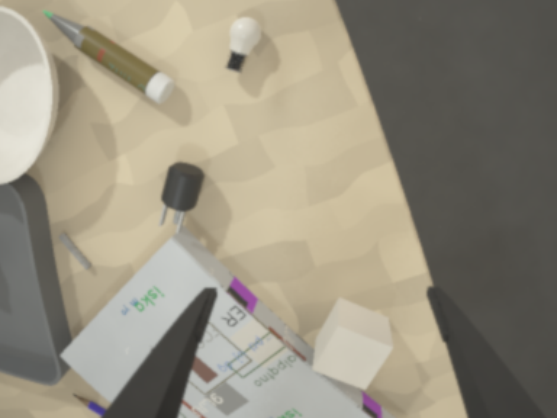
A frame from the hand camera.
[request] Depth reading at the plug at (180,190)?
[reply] 10.9 inches.
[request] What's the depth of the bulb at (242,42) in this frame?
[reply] 10.1 inches.
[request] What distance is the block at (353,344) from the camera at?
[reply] 10.9 inches.
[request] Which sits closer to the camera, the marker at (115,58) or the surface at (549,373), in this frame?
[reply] The marker at (115,58).
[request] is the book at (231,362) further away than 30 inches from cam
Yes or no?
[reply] No.
